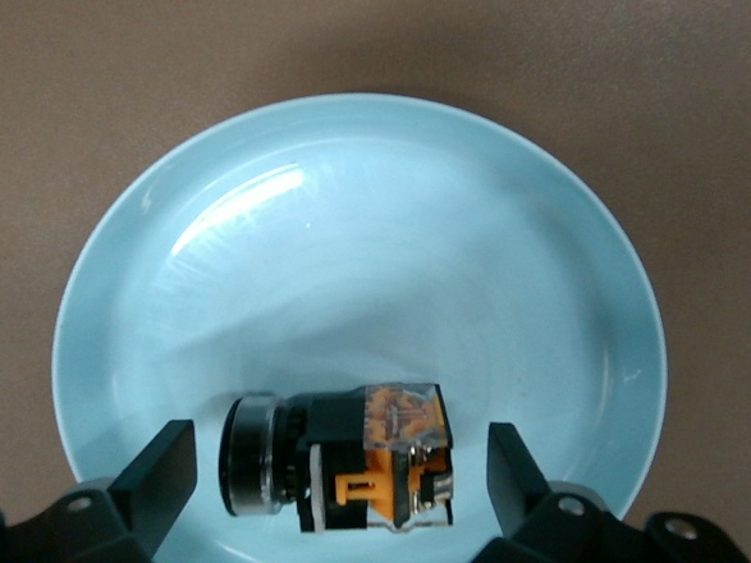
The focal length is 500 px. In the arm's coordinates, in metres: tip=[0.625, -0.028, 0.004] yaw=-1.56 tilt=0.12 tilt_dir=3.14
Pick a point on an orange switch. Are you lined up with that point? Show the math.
Orange switch: pixel (338, 459)
Where the gripper would land: (341, 448)
Offset right in the image ≈ 0.001 m
Offset up in the image ≈ 0.013 m (as if seen from straight overhead; perspective puts the point's pixel below the landing spot)
Image right, in the arm's axes = (cos(yaw), sin(yaw)) = (cos(-1.56), sin(-1.56)) = (0.011, -1.000)
Image up, in the arm's axes = (-sin(yaw), cos(yaw)) = (1.000, 0.011)
Move = offset right * image right + offset up * image up = 0.001 * (0.011, -1.000) + 0.013 * (1.000, 0.011) = (0.013, -0.001) m
Goal = tip + move = (0.625, -0.028) + (0.013, -0.001) = (0.638, -0.029) m
Distance to move = sqrt(0.013^2 + (-0.001)^2) = 0.013 m
Lined up (within 0.02 m)? 0.013 < 0.02, so yes
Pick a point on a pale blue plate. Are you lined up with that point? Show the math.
Pale blue plate: pixel (343, 230)
Where the gripper would land: (341, 448)
Offset right in the image ≈ 0.003 m
Offset up in the image ≈ 0.073 m
Image right, in the arm's axes = (cos(yaw), sin(yaw)) = (cos(-1.56), sin(-1.56)) = (0.011, -1.000)
Image up, in the arm's axes = (-sin(yaw), cos(yaw)) = (1.000, 0.011)
Move = offset right * image right + offset up * image up = 0.003 * (0.011, -1.000) + 0.073 * (1.000, 0.011) = (0.073, -0.002) m
Goal = tip + move = (0.625, -0.028) + (0.073, -0.002) = (0.698, -0.030) m
Distance to move = sqrt(0.073^2 + (-0.002)^2) = 0.073 m
Lined up (within 0.02 m)? 0.073 >= 0.02, so no
